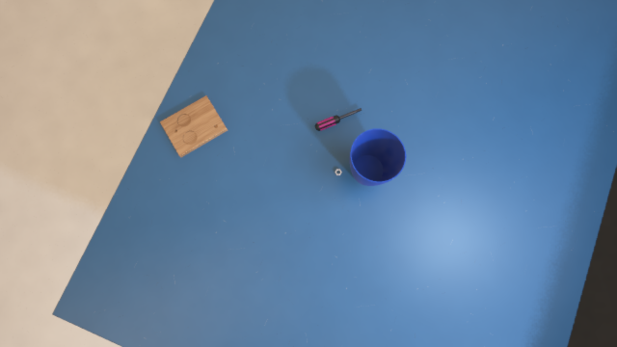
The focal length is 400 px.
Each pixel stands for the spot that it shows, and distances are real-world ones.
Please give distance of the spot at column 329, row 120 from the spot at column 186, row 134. 239 millimeters
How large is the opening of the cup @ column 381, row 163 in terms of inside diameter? 75 millimeters
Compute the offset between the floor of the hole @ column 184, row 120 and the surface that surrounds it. 5 millimeters
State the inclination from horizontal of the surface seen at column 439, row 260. 0 degrees
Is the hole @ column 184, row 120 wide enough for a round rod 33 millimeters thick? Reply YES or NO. NO
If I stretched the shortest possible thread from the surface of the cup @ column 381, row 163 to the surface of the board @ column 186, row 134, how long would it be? 213 millimeters
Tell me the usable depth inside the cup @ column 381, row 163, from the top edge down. 100 millimeters
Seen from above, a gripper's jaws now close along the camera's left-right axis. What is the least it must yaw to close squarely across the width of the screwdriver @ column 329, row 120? 67 degrees
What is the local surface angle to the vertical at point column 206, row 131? 90 degrees
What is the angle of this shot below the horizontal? 79 degrees
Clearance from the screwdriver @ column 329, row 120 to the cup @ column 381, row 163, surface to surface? 64 millimeters
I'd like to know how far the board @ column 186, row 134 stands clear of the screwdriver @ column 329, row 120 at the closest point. 146 millimeters
